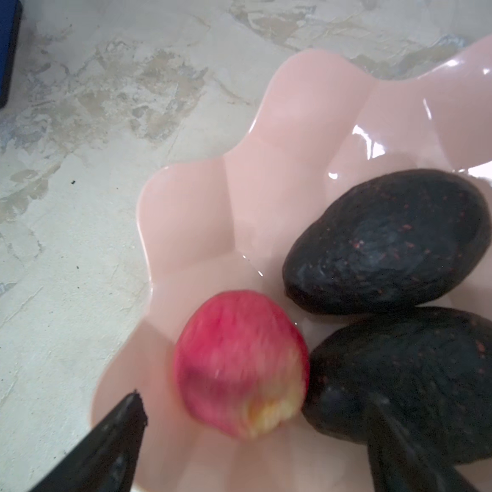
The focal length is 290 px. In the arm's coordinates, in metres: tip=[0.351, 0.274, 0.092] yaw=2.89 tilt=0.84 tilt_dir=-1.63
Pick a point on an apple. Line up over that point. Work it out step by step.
Apple: pixel (238, 360)
Going straight down, the gripper lands at: (258, 407)
Error right in the image ~ -0.007 m
Error up in the image ~ 0.016 m
Image right, in the arm's axes = (cos(yaw), sin(yaw)) = (cos(2.89), sin(2.89)) = (-0.969, 0.249)
Image up, in the arm's axes = (-sin(yaw), cos(yaw)) = (-0.249, -0.969)
Move = error right * image right + error up * image up = -0.007 * (-0.969, 0.249) + 0.016 * (-0.249, -0.969) = (0.003, -0.017) m
Target = tip + move = (0.351, 0.274) + (0.003, -0.017) = (0.354, 0.257) m
Length of the move = sqrt(0.003**2 + (-0.017)**2) = 0.017 m
Lined up to begin with (within 0.02 m)? 0.017 < 0.02, so yes
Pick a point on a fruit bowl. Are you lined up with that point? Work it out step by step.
Fruit bowl: pixel (291, 110)
Going straight down, the gripper lands at: (258, 407)
Error right in the image ~ 0.018 m
Error up in the image ~ 0.131 m
Image right, in the arm's axes = (cos(yaw), sin(yaw)) = (cos(2.89), sin(2.89)) = (-0.969, 0.249)
Image up, in the arm's axes = (-sin(yaw), cos(yaw)) = (-0.249, -0.969)
Move = error right * image right + error up * image up = 0.018 * (-0.969, 0.249) + 0.131 * (-0.249, -0.969) = (-0.050, -0.122) m
Target = tip + move = (0.351, 0.274) + (-0.050, -0.122) = (0.301, 0.152) m
Length of the move = sqrt((-0.050)**2 + (-0.122)**2) = 0.132 m
Lined up (within 0.02 m)? 0.132 >= 0.02, so no
